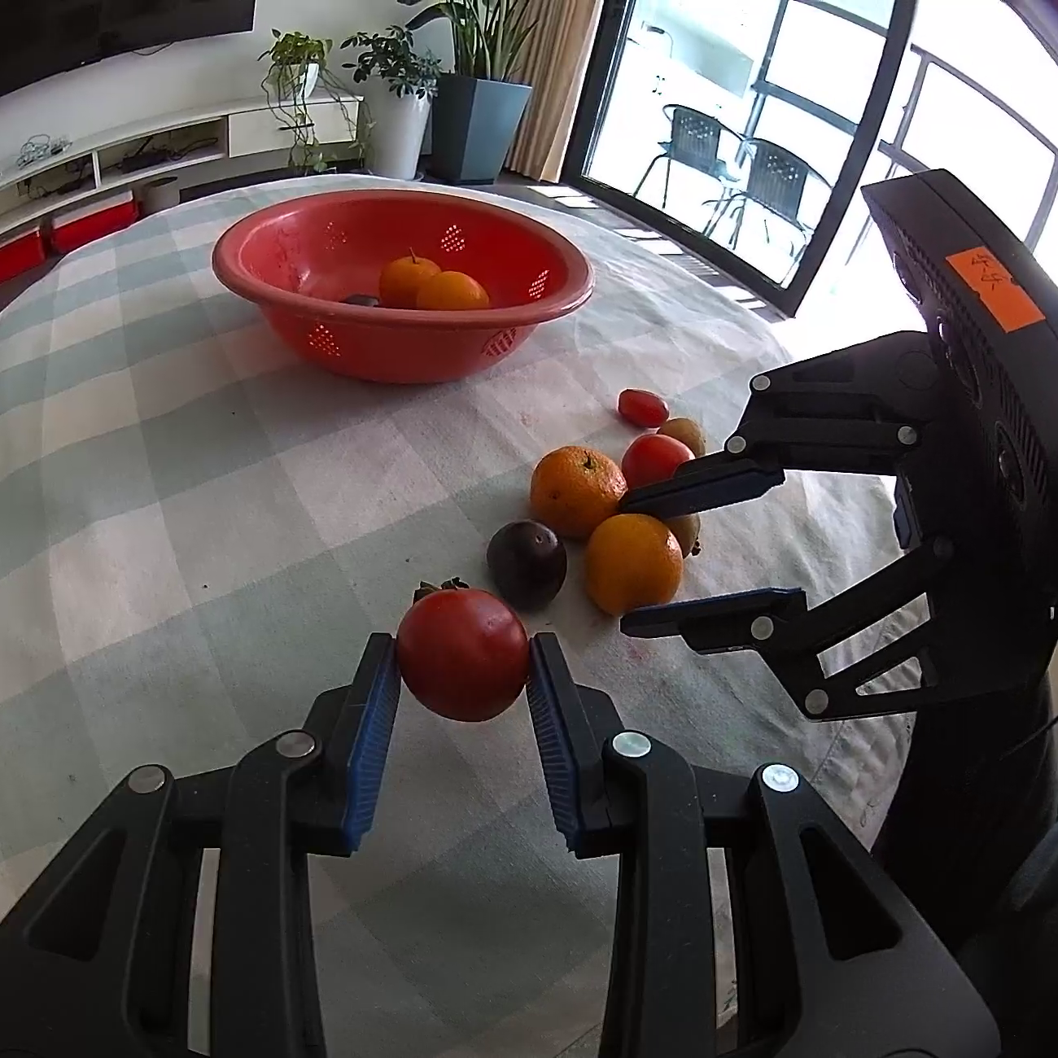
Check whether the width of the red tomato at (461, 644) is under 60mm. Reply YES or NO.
YES

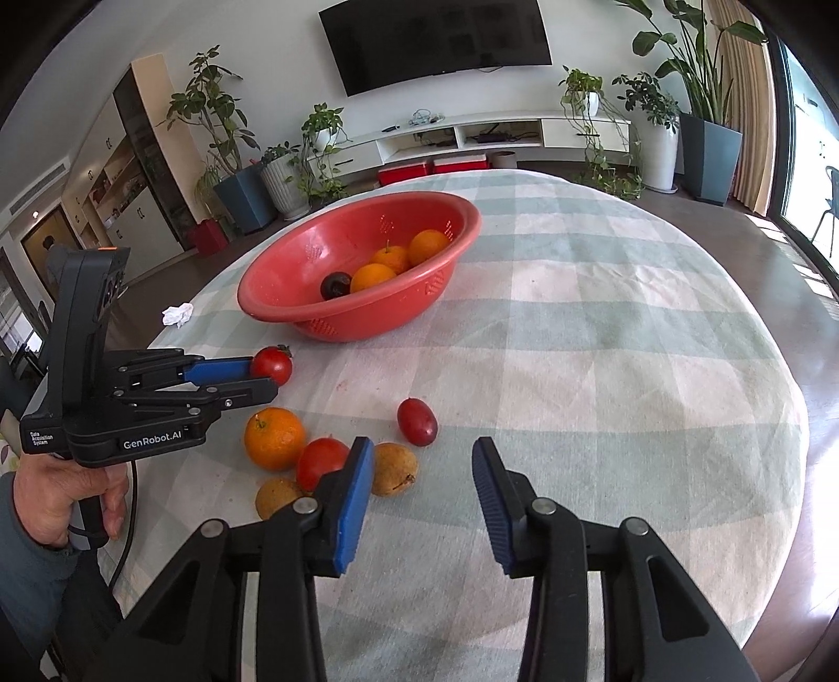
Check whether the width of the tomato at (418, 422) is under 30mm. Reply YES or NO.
YES

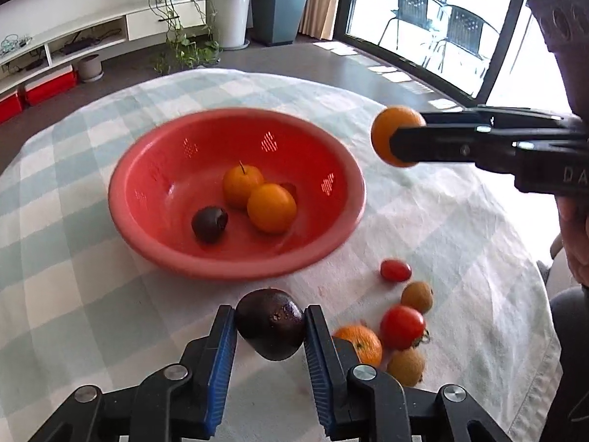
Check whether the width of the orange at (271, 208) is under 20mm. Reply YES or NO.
NO

